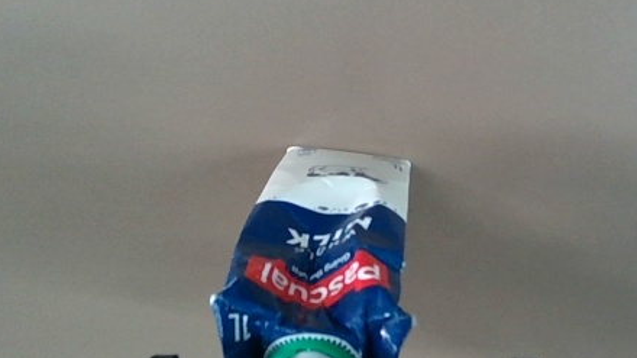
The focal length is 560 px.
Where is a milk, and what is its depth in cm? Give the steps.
Location: (310, 312)
Edge pixels: (217, 326), (401, 346)
Apparent span = √((401 − 217)² + (346 − 326)²) = 185 px
Physical span ≈ 5.5 cm
Depth = focal length × physical span / apparent span = 560 × 5.5 / 185 = 16.6 cm
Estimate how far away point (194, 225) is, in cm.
35.6
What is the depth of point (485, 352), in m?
0.38
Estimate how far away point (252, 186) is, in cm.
34.8
